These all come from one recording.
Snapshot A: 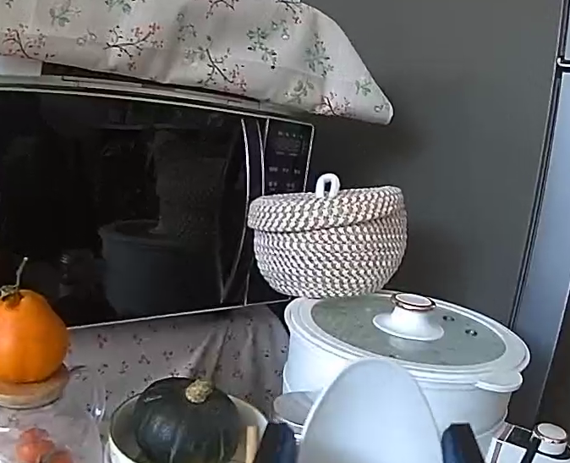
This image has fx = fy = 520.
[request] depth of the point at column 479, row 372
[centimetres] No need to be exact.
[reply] 38 centimeters
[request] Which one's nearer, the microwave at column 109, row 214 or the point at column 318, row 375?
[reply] the point at column 318, row 375
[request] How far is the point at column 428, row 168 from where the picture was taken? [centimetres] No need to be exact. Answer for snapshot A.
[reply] 74 centimeters
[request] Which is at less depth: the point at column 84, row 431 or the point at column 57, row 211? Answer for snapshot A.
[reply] the point at column 84, row 431
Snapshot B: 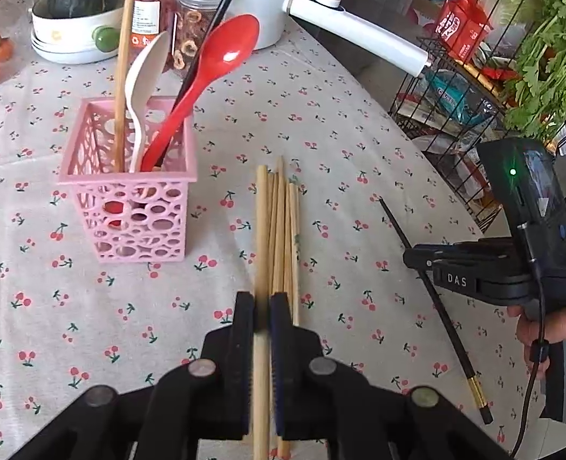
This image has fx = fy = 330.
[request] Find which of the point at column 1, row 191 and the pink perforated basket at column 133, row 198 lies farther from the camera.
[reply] the point at column 1, row 191
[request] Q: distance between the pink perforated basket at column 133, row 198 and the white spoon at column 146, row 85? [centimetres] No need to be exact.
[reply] 7 centimeters
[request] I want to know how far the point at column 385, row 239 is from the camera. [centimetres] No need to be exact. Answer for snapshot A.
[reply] 51 centimeters
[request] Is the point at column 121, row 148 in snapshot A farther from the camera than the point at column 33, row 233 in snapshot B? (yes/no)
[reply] yes
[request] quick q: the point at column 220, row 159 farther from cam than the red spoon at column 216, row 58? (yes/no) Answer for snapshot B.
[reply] yes
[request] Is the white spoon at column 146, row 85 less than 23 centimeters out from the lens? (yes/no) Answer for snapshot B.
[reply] yes
